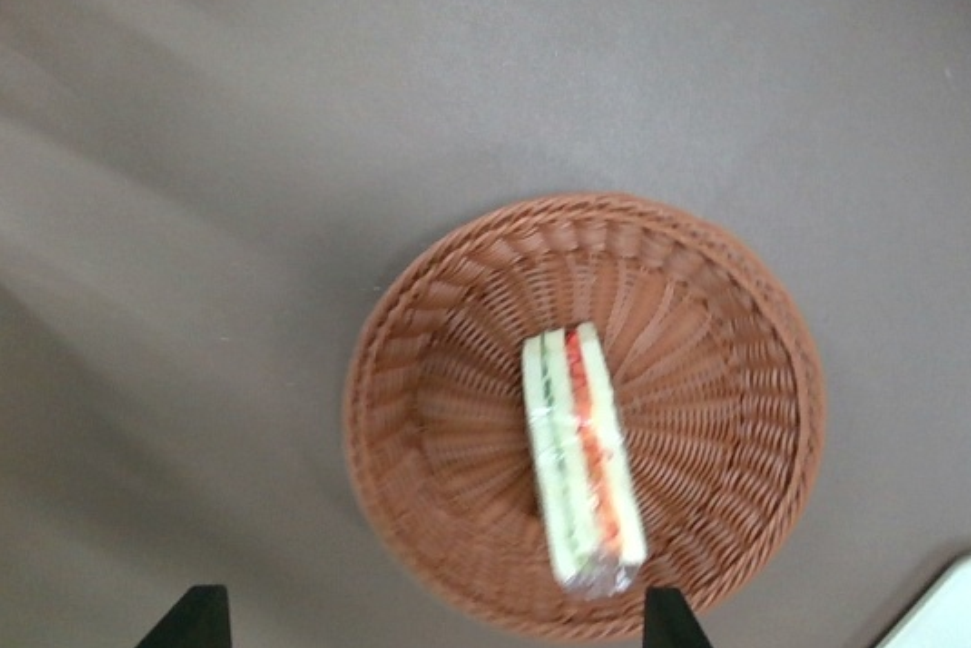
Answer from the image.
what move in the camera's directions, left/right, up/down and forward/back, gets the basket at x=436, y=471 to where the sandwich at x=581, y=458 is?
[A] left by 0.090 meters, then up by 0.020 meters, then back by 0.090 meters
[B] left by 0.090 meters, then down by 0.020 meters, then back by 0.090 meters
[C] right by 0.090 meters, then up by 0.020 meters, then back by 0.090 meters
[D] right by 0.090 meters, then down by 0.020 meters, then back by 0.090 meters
[C]
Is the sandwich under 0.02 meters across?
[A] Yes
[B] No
[B]
